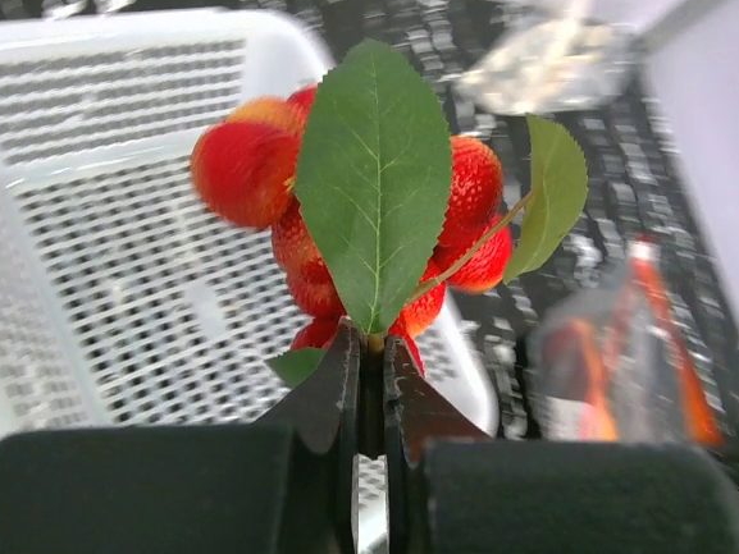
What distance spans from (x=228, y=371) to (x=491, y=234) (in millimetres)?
265

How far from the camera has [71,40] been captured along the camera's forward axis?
0.297m

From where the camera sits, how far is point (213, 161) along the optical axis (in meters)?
0.171

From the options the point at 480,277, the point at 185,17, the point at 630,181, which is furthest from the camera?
the point at 630,181

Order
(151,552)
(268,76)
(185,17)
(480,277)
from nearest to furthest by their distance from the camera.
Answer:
1. (151,552)
2. (480,277)
3. (185,17)
4. (268,76)

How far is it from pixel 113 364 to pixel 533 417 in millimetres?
374

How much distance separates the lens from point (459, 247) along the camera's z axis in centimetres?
17.8

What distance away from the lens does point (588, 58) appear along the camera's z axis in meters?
0.600

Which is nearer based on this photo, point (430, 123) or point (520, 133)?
point (430, 123)

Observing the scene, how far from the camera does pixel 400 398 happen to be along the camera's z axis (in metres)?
0.091

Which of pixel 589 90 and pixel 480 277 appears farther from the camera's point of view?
pixel 589 90

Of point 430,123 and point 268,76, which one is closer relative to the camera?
point 430,123

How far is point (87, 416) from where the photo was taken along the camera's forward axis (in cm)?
32.5

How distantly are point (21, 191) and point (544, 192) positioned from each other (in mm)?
361

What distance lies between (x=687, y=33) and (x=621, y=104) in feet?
0.604

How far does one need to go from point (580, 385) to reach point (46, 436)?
55.1 cm

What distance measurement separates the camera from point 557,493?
32 millimetres

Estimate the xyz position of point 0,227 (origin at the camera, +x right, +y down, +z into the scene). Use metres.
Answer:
(-0.243, -0.033, 0.332)

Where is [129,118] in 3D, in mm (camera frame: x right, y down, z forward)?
(-173, -115, 365)

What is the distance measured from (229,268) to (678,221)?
2.030 ft

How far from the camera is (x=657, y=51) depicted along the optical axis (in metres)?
0.799

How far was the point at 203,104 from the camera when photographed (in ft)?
1.283

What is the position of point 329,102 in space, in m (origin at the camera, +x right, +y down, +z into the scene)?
(-0.010, -0.045, 0.130)
